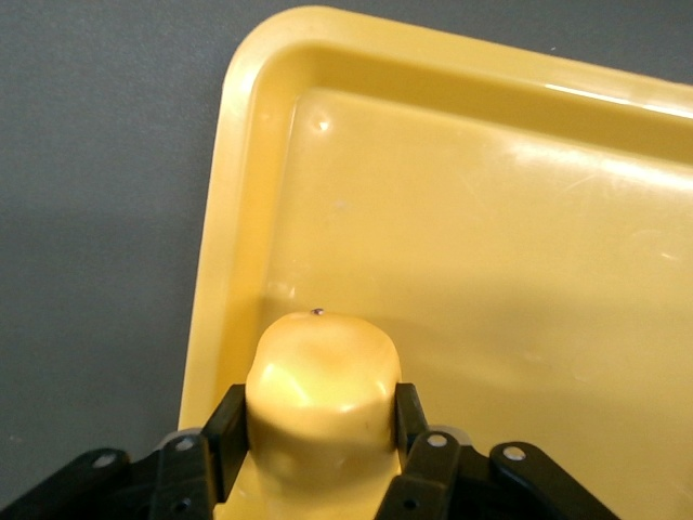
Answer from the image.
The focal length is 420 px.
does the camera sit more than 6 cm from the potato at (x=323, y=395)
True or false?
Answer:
true
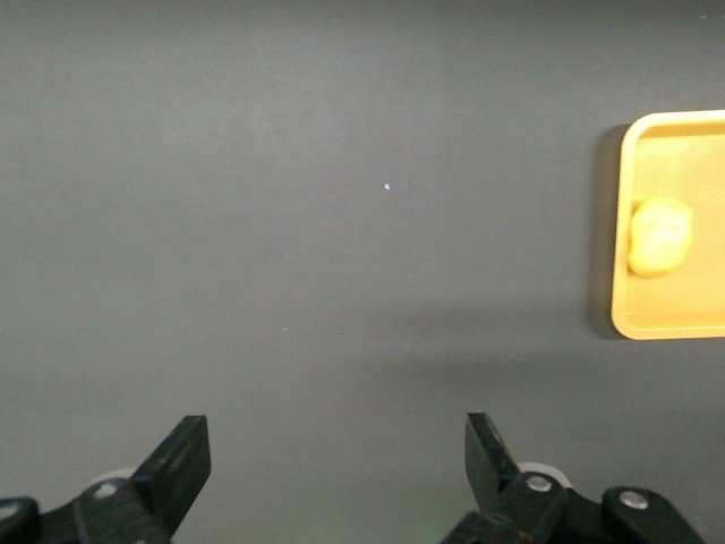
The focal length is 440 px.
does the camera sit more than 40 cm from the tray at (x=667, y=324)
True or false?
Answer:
true
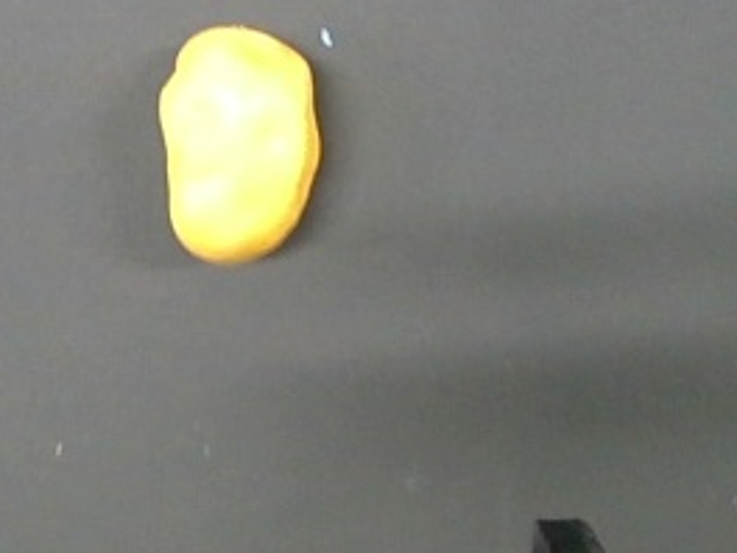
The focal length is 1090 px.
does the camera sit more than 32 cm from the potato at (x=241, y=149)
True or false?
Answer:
true
